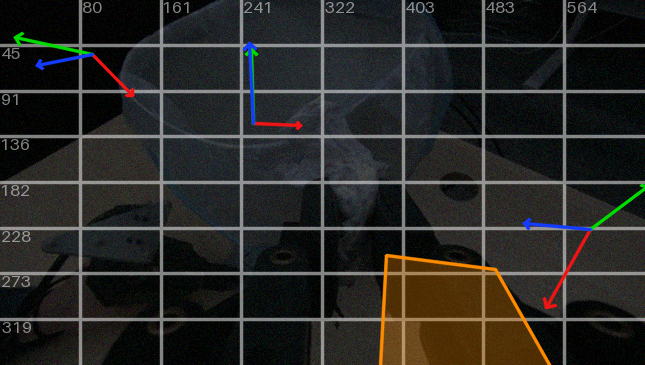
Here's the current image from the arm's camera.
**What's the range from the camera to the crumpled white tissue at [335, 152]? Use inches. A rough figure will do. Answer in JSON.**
{"result_in": 5}

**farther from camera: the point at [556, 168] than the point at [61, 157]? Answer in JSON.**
{"result": true}

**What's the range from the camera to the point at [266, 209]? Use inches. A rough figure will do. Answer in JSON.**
{"result_in": 8}

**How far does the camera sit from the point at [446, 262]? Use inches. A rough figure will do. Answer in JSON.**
{"result_in": 3}

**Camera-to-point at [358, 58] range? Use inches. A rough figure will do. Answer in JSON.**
{"result_in": 12}

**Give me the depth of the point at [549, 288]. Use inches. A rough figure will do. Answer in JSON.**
{"result_in": 14}

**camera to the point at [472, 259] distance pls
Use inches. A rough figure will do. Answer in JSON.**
{"result_in": 3}

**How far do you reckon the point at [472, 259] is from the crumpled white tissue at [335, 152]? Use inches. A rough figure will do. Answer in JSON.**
{"result_in": 3}

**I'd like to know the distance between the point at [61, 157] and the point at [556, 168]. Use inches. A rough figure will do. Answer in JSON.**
{"result_in": 58}

